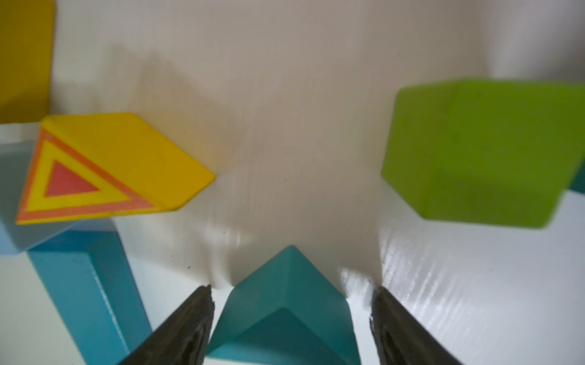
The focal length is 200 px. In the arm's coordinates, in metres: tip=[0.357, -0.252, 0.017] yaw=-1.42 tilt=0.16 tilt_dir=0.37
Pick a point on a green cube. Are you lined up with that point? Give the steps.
Green cube: at (481, 151)
Where the gripper would land: (292, 297)
Error right in the picture ≈ 0.042 m
Error up in the picture ≈ 0.069 m
Picture right, in the arm's axes = (cos(yaw), sin(yaw)) = (cos(-1.42), sin(-1.42)) = (0.150, -0.989)
Picture up, in the arm's axes = (-sin(yaw), cos(yaw)) = (0.989, 0.150)
Move = error right * picture right + error up * picture up = 0.042 * (0.150, -0.989) + 0.069 * (0.989, 0.150) = (0.075, -0.031) m
Goal = tip + move = (0.357, -0.252) + (0.075, -0.031) = (0.432, -0.283) m
Length of the move = sqrt(0.075^2 + (-0.031)^2) = 0.081 m
Lined up (within 0.02 m)? 0.081 >= 0.02, so no
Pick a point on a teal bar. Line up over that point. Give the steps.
Teal bar: at (86, 283)
Where the gripper would land: (292, 297)
Error right in the picture ≈ -0.088 m
Error up in the picture ≈ 0.011 m
Picture right, in the arm's axes = (cos(yaw), sin(yaw)) = (cos(-1.42), sin(-1.42)) = (0.150, -0.989)
Picture up, in the arm's axes = (-sin(yaw), cos(yaw)) = (0.989, 0.150)
Move = error right * picture right + error up * picture up = -0.088 * (0.150, -0.989) + 0.011 * (0.989, 0.150) = (-0.002, 0.089) m
Goal = tip + move = (0.357, -0.252) + (-0.002, 0.089) = (0.355, -0.163) m
Length of the move = sqrt((-0.002)^2 + 0.089^2) = 0.089 m
Lined up to begin with (within 0.02 m)? 0.089 >= 0.02, so no
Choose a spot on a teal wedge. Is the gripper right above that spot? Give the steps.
Teal wedge: at (284, 303)
Where the gripper would land: (292, 297)
Error right in the picture ≈ -0.001 m
Error up in the picture ≈ 0.021 m (measured parallel to the ground, though from here the point appears below the landing spot)
Picture right, in the arm's axes = (cos(yaw), sin(yaw)) = (cos(-1.42), sin(-1.42)) = (0.150, -0.989)
Picture up, in the arm's axes = (-sin(yaw), cos(yaw)) = (0.989, 0.150)
Move = error right * picture right + error up * picture up = -0.001 * (0.150, -0.989) + 0.021 * (0.989, 0.150) = (0.021, 0.004) m
Goal = tip + move = (0.357, -0.252) + (0.021, 0.004) = (0.378, -0.248) m
Length of the move = sqrt(0.021^2 + 0.004^2) = 0.021 m
Lined up (within 0.02 m)? 0.021 >= 0.02, so no
